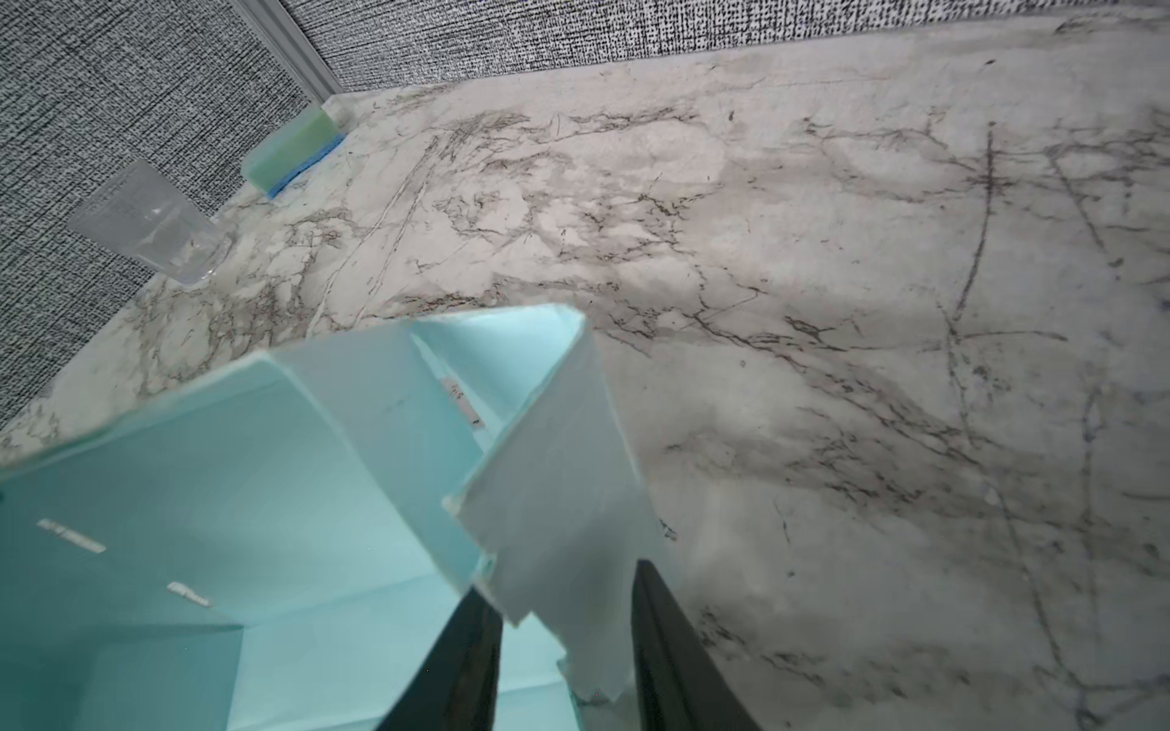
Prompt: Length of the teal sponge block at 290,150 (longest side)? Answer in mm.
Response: About 108 millimeters

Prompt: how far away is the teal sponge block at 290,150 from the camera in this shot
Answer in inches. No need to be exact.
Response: About 18 inches

